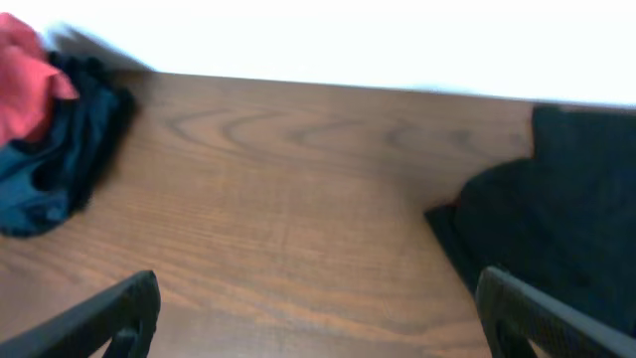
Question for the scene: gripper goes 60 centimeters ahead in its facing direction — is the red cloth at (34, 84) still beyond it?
No
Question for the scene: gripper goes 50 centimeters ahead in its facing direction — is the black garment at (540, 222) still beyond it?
No
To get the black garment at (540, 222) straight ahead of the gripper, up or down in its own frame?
Down
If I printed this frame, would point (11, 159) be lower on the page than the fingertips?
No
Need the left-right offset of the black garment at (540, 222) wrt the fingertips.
10.2 inches right
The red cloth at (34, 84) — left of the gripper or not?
Yes
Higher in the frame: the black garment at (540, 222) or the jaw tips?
The black garment at (540, 222)
